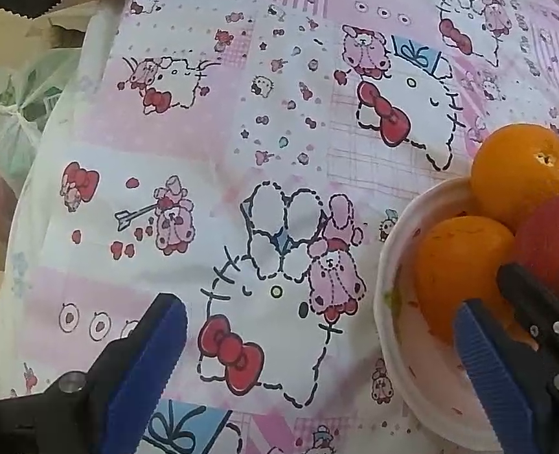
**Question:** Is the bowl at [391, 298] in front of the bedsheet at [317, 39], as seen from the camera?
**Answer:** Yep

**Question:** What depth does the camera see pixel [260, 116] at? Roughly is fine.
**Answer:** About 11 in

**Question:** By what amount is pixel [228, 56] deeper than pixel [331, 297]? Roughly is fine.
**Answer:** About 2 in

